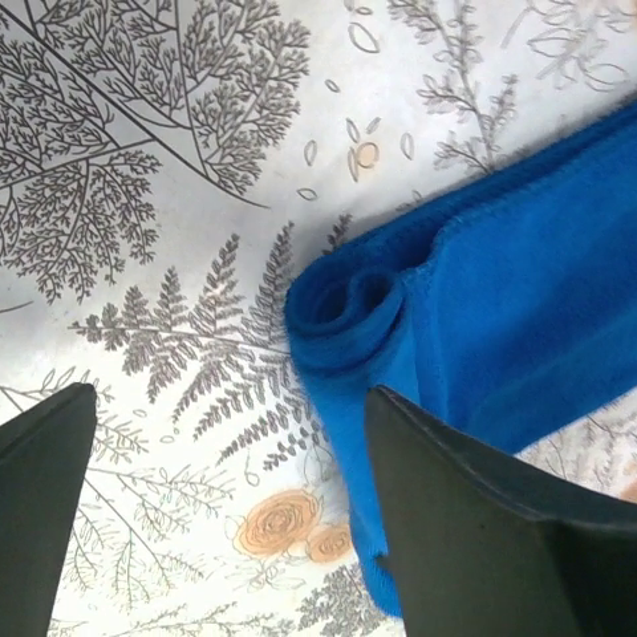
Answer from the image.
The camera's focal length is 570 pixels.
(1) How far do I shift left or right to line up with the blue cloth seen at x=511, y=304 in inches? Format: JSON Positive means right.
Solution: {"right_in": 4.1}
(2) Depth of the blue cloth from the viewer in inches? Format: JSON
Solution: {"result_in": 8.3}
